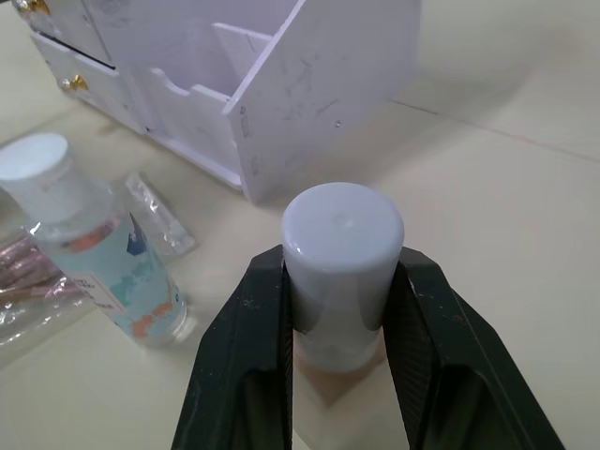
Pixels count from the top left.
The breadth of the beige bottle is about 2.1 centimeters.
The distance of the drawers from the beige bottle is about 30.7 centimeters.
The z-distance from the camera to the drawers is 27.4 centimeters.
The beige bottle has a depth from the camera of 6.9 centimeters.
